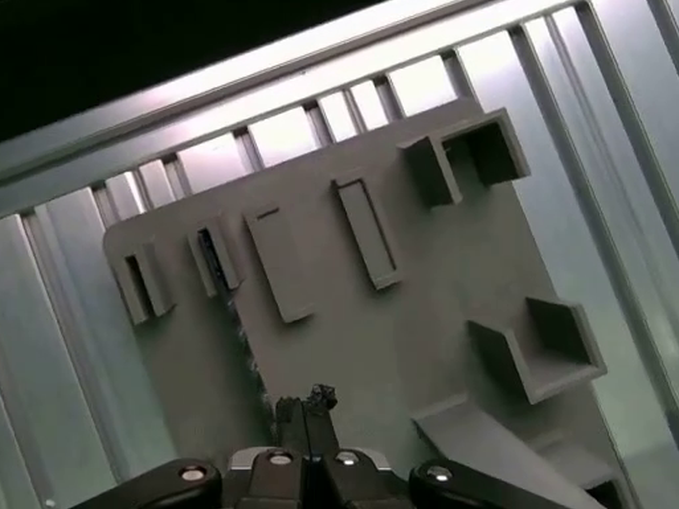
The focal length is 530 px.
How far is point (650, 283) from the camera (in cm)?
27.6
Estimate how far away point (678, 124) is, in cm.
28.1
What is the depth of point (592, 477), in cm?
22.6
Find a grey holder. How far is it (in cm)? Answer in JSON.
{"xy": [552, 357], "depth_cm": 24.9}
